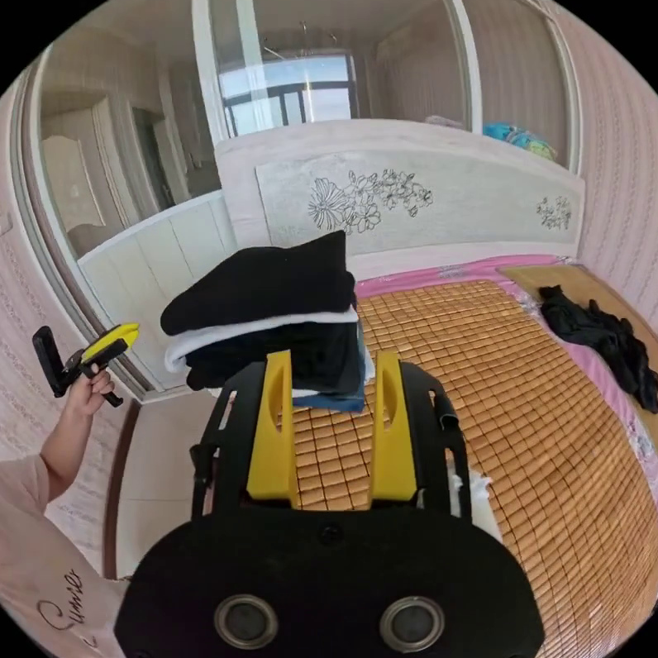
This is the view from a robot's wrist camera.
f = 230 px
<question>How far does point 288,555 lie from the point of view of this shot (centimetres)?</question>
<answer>3.4</answer>
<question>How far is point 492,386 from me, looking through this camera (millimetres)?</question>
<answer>421</answer>
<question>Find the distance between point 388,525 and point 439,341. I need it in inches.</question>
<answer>22.3</answer>
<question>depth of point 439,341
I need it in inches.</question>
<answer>21.3</answer>
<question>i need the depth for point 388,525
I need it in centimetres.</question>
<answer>4.0</answer>
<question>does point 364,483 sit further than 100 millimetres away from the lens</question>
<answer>Yes.</answer>
